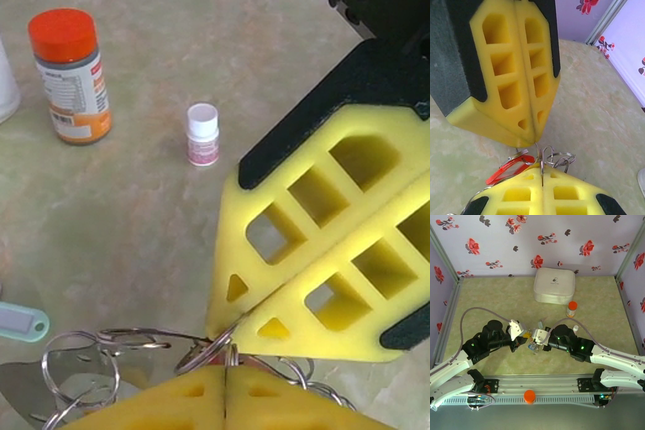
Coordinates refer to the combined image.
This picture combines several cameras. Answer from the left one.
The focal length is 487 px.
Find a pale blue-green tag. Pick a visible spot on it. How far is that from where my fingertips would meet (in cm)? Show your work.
Where the fingertips would meet: pixel (225, 361), depth ~ 9.5 cm
Pale blue-green tag: pixel (14, 320), depth ~ 33.2 cm
Forward = object depth - fingertip depth = 33.2 - 9.5 = 23.7 cm
Right of the fingertips ~ -14.3 cm
Down from the fingertips ~ 4.7 cm
Straight-line distance = sqrt(forward**2 + right**2 + down**2) = sqrt(23.7**2 + (-14.3)**2 + 4.7**2) = 28.1 cm
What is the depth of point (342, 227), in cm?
9.5
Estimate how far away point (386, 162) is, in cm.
9.5
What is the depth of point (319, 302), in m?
0.11
